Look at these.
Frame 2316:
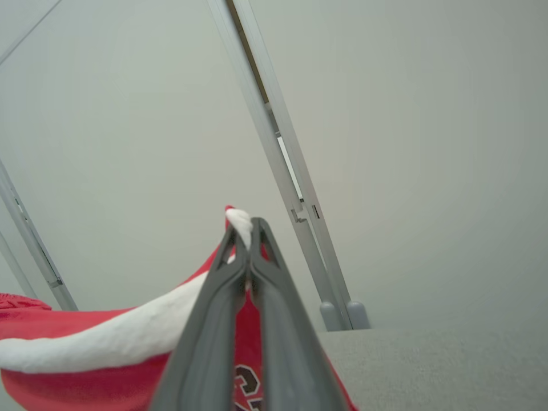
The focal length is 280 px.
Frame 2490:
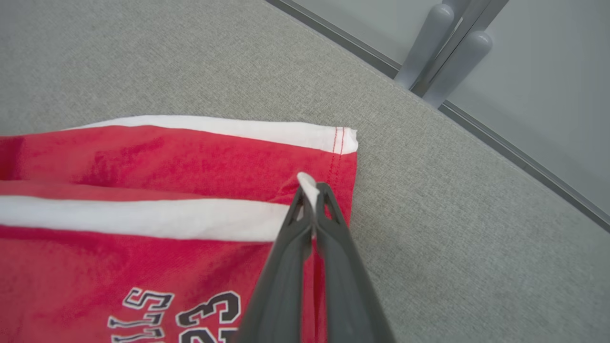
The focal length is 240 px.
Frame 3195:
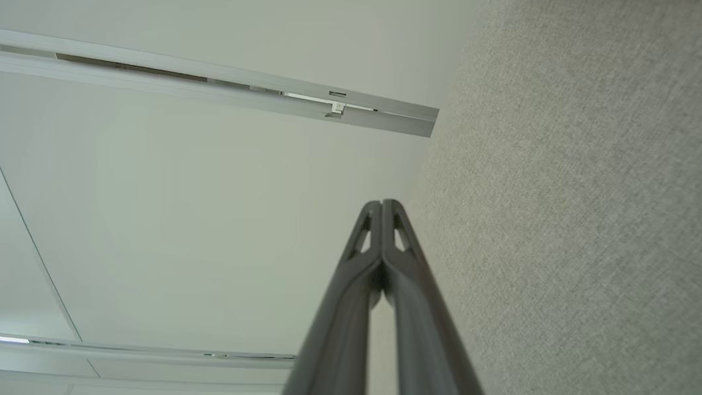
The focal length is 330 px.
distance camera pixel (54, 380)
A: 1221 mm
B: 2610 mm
A
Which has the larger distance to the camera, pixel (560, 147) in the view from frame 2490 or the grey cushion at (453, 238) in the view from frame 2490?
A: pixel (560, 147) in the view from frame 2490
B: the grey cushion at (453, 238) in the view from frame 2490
A
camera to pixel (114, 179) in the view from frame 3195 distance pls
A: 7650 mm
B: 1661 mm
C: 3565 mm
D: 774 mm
D
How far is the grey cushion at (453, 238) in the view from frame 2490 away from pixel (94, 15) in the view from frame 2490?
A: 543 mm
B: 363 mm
B
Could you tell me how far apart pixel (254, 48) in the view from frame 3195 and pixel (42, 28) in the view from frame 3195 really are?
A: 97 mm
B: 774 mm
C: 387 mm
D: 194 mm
C
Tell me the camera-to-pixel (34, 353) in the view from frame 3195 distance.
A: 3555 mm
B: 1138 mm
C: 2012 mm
B
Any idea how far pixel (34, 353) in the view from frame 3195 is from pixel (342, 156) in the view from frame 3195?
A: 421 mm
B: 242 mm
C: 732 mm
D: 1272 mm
D
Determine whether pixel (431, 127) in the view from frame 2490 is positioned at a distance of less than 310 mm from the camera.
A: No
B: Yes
B
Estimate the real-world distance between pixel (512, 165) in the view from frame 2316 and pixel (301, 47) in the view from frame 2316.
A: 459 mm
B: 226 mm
A
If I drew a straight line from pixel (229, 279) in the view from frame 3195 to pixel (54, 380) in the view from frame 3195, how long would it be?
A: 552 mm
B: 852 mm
B
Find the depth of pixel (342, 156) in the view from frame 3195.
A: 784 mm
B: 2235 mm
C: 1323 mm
A
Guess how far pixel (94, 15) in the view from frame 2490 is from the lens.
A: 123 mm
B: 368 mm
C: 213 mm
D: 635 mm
C
